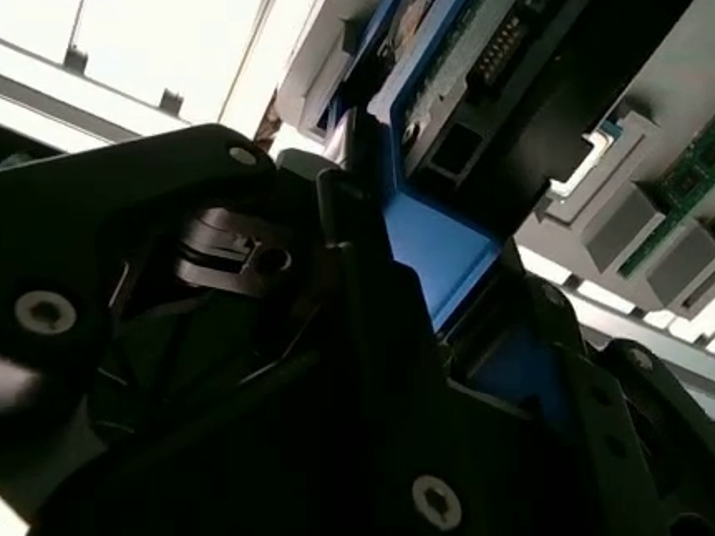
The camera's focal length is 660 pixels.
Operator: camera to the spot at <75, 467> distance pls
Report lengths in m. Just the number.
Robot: 0.066
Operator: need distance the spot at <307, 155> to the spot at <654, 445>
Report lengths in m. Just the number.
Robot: 0.080
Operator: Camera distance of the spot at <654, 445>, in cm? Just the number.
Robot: 10.7
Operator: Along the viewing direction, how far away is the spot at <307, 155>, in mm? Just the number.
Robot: 129
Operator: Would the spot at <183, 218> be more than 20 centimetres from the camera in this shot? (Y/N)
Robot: N
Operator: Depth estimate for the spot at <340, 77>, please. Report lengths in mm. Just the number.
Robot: 230
